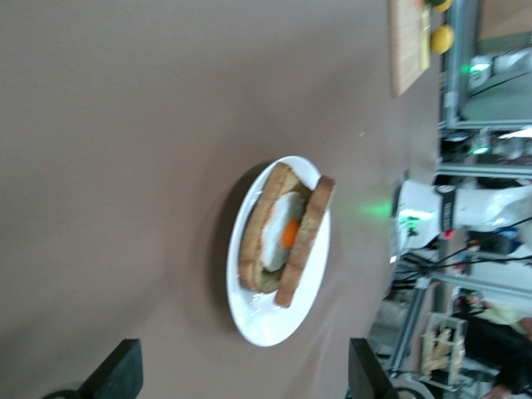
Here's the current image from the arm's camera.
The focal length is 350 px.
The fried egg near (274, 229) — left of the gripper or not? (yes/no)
no

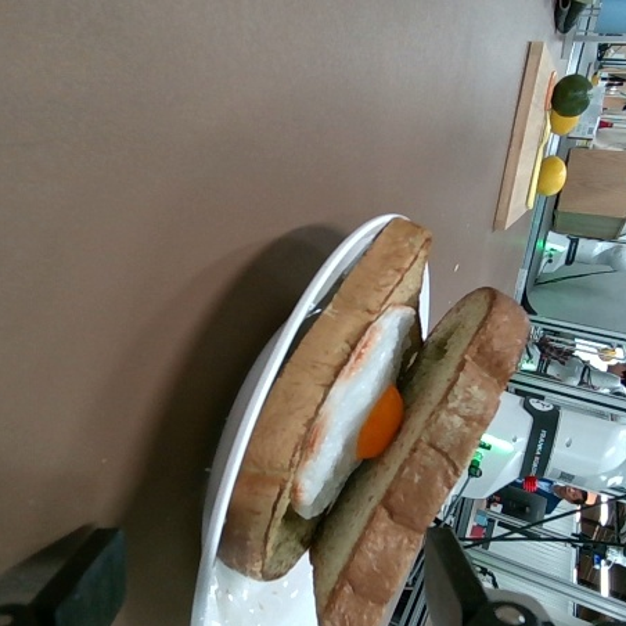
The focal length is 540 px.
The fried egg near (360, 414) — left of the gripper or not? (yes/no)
no

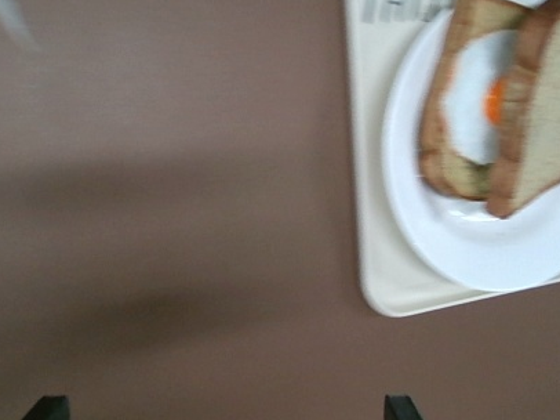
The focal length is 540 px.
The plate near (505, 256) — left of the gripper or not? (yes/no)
no

